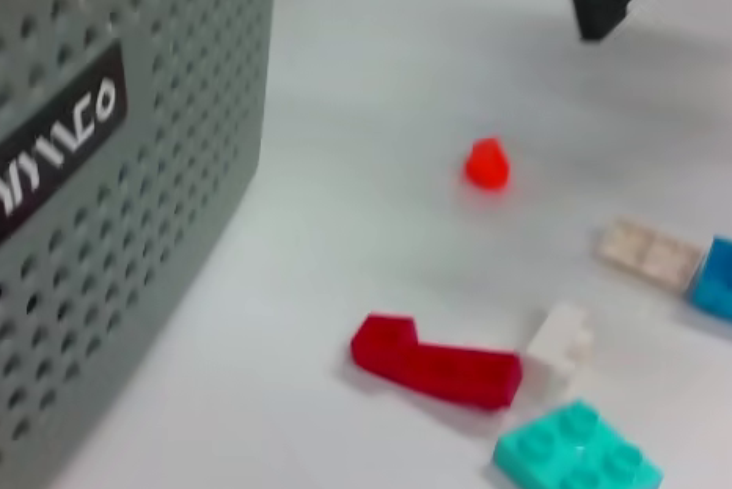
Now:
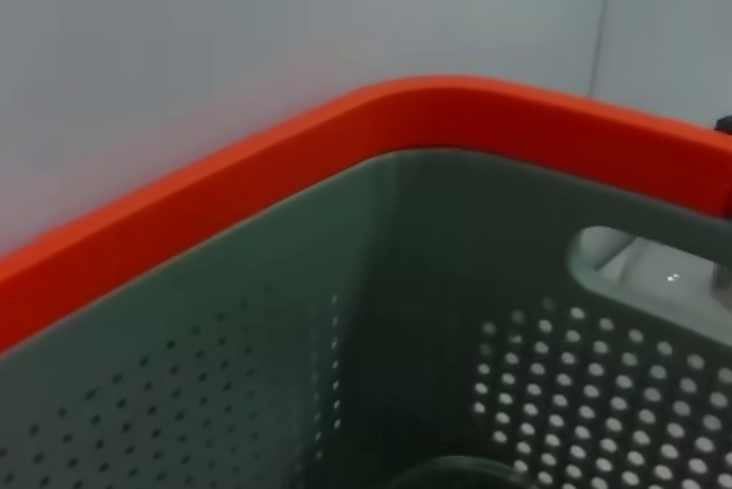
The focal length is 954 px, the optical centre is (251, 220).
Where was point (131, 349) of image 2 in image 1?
out of view
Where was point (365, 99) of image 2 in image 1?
out of view
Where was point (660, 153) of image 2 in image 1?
out of view
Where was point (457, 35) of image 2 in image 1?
out of view
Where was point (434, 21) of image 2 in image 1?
out of view
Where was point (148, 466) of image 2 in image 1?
out of view
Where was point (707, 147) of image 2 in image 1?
out of view
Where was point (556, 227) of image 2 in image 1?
out of view
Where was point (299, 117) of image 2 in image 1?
out of view
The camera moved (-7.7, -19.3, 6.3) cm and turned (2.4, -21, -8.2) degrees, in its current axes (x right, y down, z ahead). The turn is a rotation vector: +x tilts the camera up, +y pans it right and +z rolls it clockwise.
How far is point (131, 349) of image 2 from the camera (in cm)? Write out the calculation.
Same point in image 1: out of view, so can't triangulate
Estimated depth ~ 28.9 cm
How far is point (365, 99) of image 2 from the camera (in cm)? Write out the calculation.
Same point in image 1: out of view, so can't triangulate
Estimated depth ~ 32.1 cm
